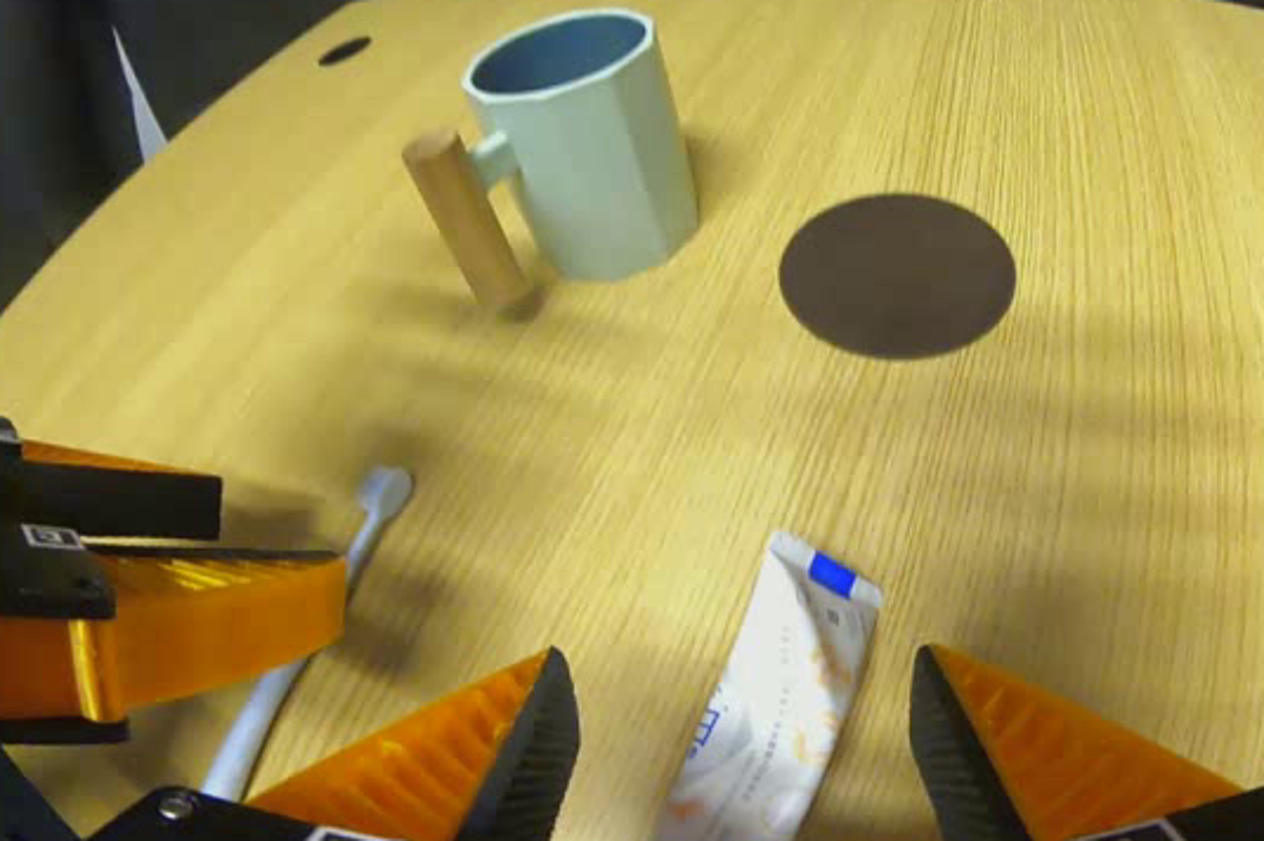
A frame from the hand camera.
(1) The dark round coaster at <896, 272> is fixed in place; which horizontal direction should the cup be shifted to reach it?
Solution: right
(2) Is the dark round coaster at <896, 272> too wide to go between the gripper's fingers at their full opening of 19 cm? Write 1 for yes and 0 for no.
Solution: 0
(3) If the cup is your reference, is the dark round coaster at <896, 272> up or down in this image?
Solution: down
